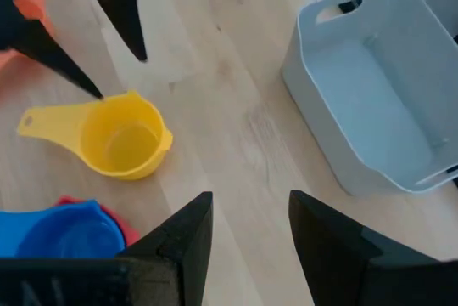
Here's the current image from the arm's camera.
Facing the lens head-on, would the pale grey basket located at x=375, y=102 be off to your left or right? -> left
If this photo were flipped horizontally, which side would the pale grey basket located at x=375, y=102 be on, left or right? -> left
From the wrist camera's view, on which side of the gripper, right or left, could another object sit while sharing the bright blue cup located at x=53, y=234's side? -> left
